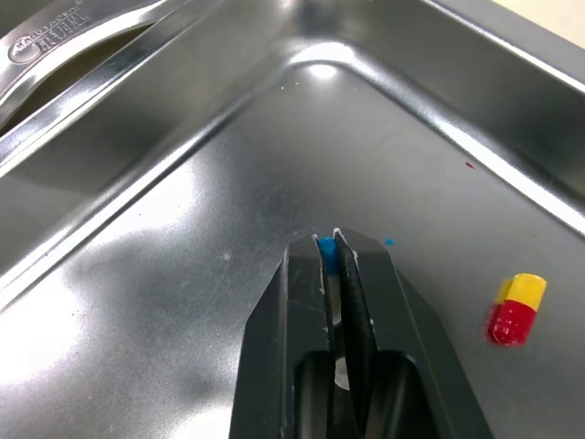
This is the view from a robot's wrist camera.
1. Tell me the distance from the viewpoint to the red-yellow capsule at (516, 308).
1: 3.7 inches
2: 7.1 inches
1
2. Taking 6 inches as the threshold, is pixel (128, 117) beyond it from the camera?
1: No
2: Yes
1
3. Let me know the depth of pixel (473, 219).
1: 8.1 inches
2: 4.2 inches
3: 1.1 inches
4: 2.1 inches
2
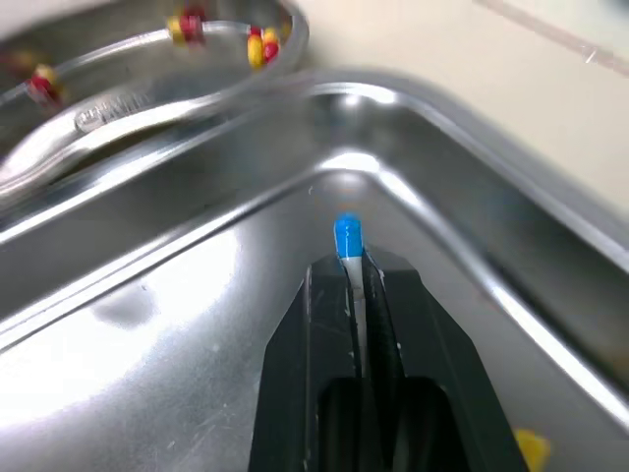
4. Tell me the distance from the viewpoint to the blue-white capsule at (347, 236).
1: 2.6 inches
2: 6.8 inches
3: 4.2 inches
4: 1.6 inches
3
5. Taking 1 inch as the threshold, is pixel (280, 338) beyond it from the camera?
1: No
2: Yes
2
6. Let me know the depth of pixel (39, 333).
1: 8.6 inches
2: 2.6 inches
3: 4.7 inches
3
